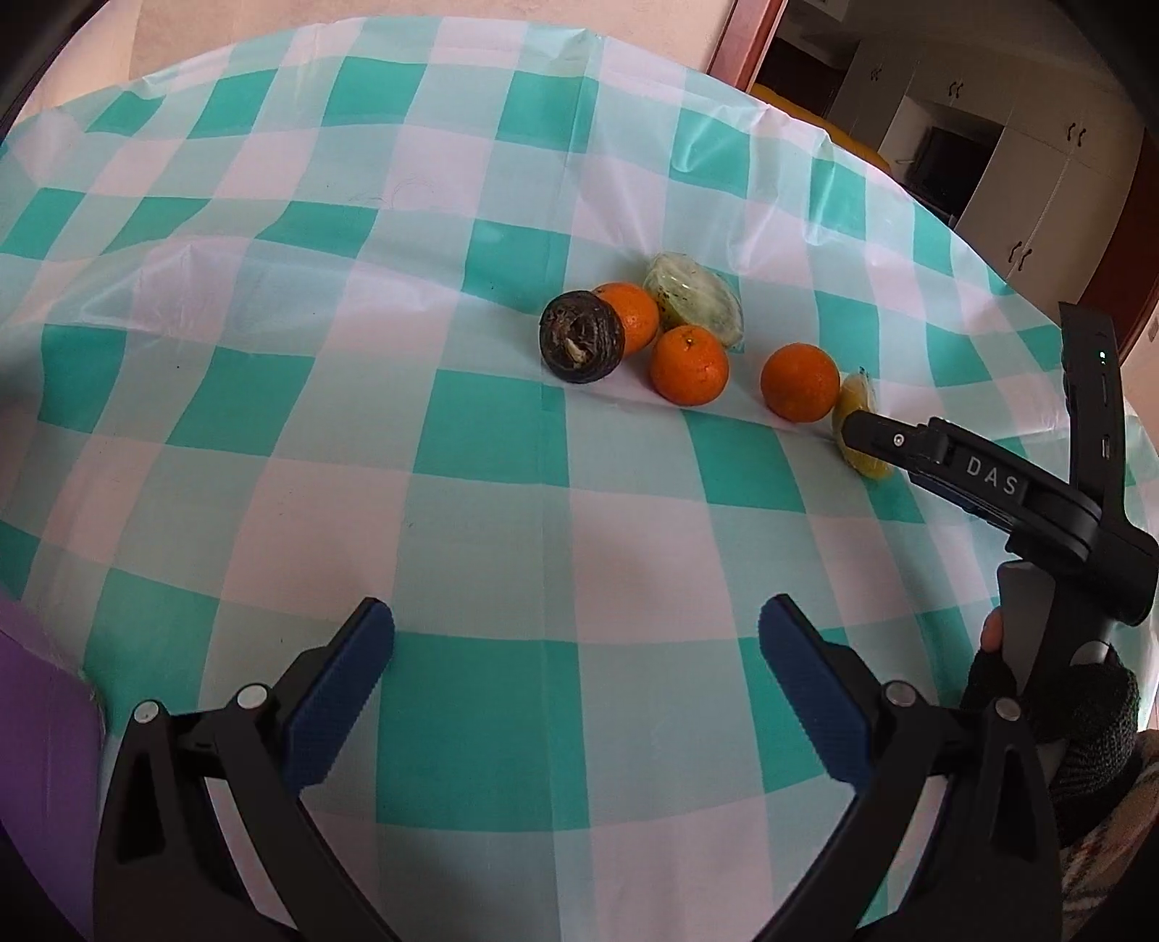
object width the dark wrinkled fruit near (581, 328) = 3.6 centimetres
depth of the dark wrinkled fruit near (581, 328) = 18.0 centimetres
